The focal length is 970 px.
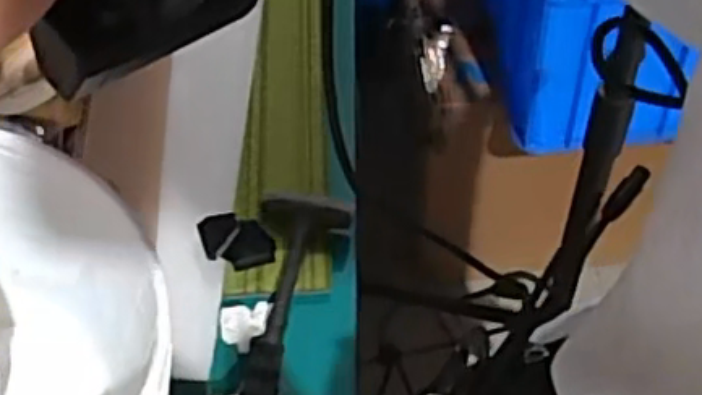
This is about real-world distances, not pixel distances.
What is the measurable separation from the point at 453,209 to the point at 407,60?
0.23 m

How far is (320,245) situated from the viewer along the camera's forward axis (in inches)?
30.77

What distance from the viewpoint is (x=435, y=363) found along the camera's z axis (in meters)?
0.81

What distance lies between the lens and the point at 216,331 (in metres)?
0.74

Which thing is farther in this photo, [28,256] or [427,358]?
[427,358]

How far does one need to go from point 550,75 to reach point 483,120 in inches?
9.10

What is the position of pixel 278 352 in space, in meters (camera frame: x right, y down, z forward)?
(-0.053, 0.112, 0.705)

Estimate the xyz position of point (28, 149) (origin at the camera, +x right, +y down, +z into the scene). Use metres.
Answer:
(-0.097, -0.014, 0.287)

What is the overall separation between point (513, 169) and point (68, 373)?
3.340ft

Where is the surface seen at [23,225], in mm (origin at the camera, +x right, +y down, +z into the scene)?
(-107, 9, 314)

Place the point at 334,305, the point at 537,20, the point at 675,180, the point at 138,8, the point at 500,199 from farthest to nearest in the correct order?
the point at 500,199
the point at 537,20
the point at 334,305
the point at 675,180
the point at 138,8

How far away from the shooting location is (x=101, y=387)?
0.34 m

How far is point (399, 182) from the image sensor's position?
1481 mm

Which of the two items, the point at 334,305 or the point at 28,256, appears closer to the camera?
the point at 28,256

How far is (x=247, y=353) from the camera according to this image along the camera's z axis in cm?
73.2

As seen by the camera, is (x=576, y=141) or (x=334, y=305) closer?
(x=334, y=305)

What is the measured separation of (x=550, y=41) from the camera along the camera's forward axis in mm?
1056

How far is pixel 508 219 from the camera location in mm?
1342

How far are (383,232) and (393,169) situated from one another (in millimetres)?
97

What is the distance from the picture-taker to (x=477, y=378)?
1.619 ft

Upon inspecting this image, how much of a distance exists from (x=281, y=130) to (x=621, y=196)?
1.340 feet

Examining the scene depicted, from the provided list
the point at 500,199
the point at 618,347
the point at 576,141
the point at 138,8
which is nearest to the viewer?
the point at 138,8
